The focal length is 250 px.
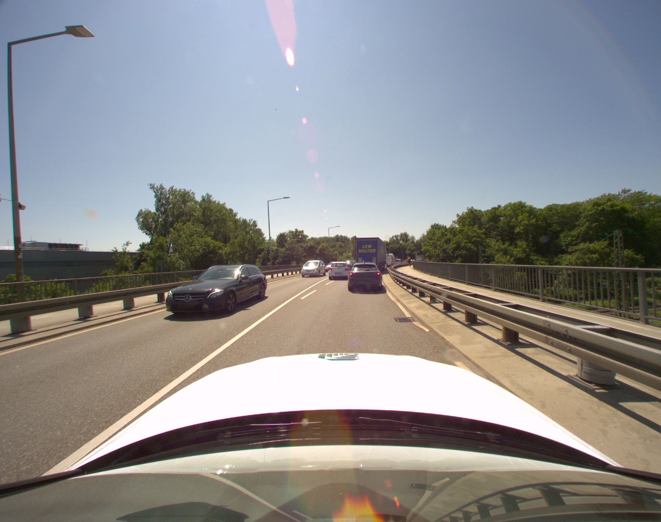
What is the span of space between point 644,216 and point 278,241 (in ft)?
287

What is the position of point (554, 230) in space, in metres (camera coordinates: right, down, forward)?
(61.10, -8.07, 68.93)

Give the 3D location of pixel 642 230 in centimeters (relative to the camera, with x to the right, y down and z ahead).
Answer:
(6959, -646, 5611)

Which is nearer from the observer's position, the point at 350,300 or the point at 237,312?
the point at 237,312

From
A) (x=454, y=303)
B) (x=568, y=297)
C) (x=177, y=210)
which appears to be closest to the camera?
(x=454, y=303)

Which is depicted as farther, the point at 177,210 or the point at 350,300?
the point at 177,210

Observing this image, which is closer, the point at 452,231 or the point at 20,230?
the point at 20,230

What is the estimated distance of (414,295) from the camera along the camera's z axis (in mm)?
9727

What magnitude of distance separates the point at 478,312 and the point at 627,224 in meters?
81.4

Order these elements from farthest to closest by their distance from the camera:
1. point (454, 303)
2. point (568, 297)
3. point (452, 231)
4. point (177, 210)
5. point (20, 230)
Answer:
point (177, 210), point (452, 231), point (20, 230), point (568, 297), point (454, 303)

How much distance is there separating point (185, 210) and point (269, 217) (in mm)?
54166

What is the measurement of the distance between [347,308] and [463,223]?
79053 mm

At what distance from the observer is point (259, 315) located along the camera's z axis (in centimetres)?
710

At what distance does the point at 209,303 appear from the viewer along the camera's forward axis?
24.8ft

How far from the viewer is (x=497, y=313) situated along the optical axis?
12.9 feet

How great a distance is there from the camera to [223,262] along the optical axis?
6020 cm

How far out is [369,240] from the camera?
27.4 m

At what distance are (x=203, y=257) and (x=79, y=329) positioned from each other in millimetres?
55151

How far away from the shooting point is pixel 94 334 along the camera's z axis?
546cm

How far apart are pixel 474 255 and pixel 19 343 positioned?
6611 cm

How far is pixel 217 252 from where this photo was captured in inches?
2287

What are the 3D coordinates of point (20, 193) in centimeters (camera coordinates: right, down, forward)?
(-988, -204, 777)

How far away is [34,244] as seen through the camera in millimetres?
77633
